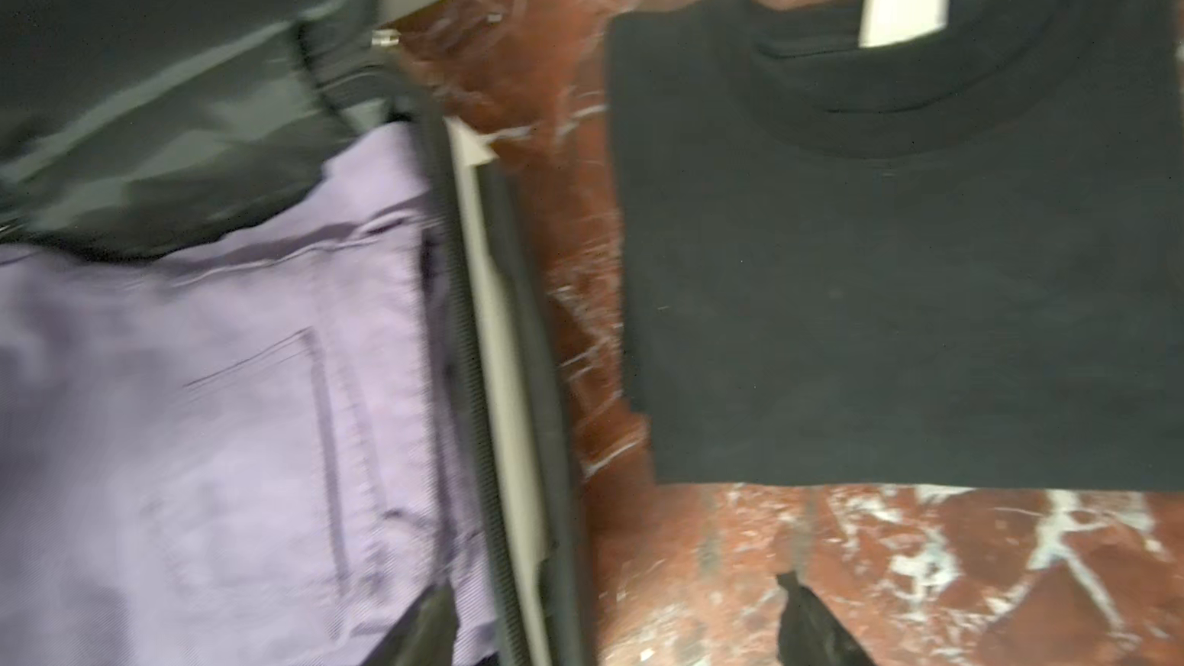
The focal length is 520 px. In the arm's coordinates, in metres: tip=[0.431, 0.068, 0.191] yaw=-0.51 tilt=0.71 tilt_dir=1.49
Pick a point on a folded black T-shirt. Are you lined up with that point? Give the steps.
Folded black T-shirt: at (912, 266)
Going straight down, the gripper lands at: (722, 483)
Gap right in the picture ≈ 0.088 m
Gap up in the picture ≈ 0.090 m
Picture right, in the arm's axes = (cos(yaw), sin(yaw)) = (cos(-0.51), sin(-0.51)) = (0.873, -0.488)
Picture up, in the arm's axes = (-sin(yaw), cos(yaw)) = (0.488, 0.873)
Move = gap right × picture right + gap up × picture up = 0.088 × (0.873, -0.488) + 0.090 × (0.488, 0.873) = (0.121, 0.036) m
Target = tip + move = (0.431, 0.068) + (0.121, 0.036) = (0.552, 0.104) m
Distance to move = √(0.121² + 0.036²) = 0.126 m
Lined up (within 0.02 m)? 0.126 ≥ 0.02, so no
